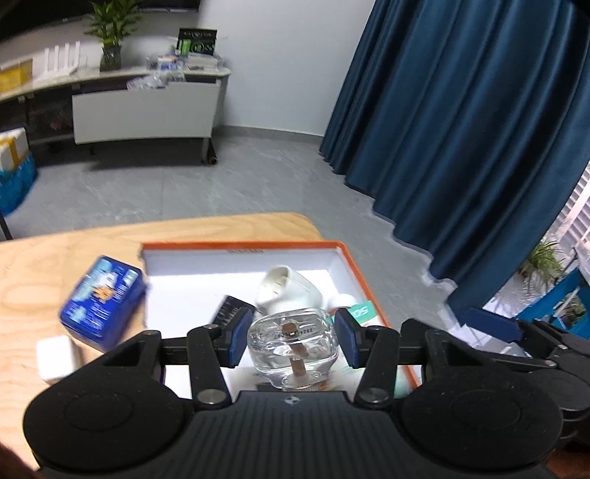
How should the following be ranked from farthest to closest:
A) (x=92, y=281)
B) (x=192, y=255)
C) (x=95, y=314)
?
(x=192, y=255) → (x=92, y=281) → (x=95, y=314)

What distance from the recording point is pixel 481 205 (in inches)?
33.32

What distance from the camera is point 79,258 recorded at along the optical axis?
0.27m

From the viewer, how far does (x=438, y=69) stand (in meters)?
0.87

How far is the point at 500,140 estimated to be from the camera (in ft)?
2.42

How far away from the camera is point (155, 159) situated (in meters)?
1.18

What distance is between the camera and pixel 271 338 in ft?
0.44

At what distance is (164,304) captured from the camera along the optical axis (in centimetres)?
26.2

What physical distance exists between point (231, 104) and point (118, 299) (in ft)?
5.03

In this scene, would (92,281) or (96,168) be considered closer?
(92,281)

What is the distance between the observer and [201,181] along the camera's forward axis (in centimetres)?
114.7

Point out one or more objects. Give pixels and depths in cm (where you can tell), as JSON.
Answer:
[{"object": "blue printed tin", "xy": [101, 302], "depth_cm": 20.7}, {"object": "pale wooden table", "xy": [44, 265]}, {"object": "white adapter", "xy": [55, 355]}, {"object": "small black block", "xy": [230, 310]}]

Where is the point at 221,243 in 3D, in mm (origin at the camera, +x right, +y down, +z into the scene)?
(-78, -9, 286)

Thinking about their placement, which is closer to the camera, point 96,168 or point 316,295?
point 316,295

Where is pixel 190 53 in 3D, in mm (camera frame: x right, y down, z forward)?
(-514, -977, 1031)

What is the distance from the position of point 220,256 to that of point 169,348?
0.670 ft

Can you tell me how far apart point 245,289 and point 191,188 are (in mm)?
927

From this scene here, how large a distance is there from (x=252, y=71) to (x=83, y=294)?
1532 millimetres
